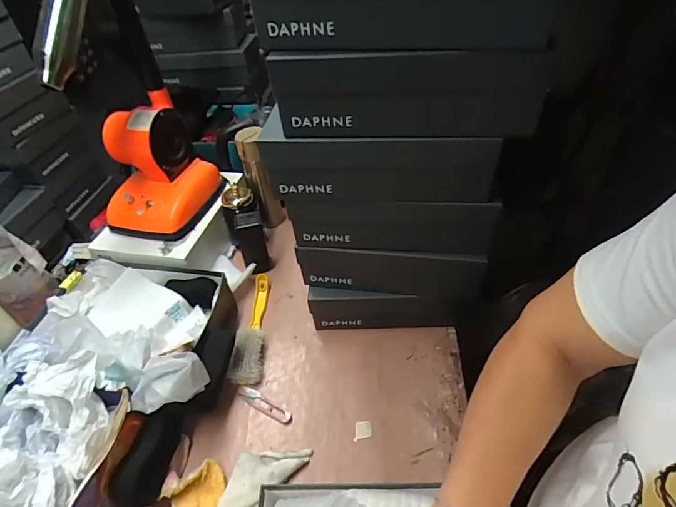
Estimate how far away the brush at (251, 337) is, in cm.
75.6
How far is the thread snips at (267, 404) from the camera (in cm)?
66.0
